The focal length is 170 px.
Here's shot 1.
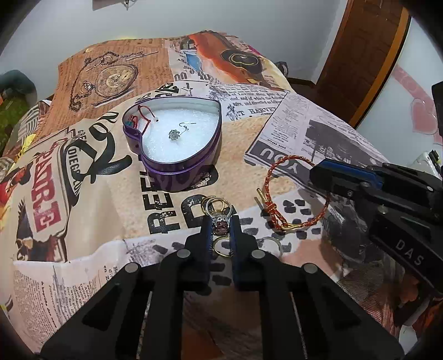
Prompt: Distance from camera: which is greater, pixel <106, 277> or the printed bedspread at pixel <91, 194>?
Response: printed bedspread at pixel <91, 194>

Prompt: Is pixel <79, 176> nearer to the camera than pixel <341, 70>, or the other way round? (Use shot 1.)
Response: pixel <79, 176>

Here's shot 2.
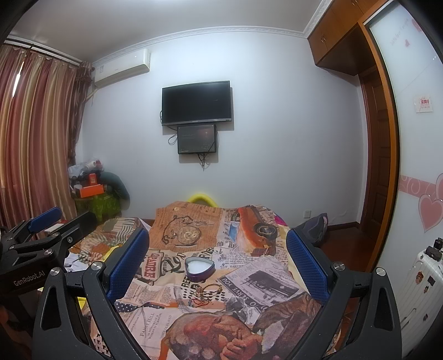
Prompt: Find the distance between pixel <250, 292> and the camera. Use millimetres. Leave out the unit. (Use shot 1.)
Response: 91

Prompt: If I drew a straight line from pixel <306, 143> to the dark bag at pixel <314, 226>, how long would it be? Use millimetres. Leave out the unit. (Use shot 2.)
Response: 858

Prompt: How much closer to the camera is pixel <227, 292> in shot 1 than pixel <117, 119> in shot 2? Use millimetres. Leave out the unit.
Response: 1663

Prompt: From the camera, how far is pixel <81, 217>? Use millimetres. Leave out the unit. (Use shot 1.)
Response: 108

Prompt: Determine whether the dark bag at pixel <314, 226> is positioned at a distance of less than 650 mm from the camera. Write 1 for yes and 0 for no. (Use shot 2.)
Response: 0

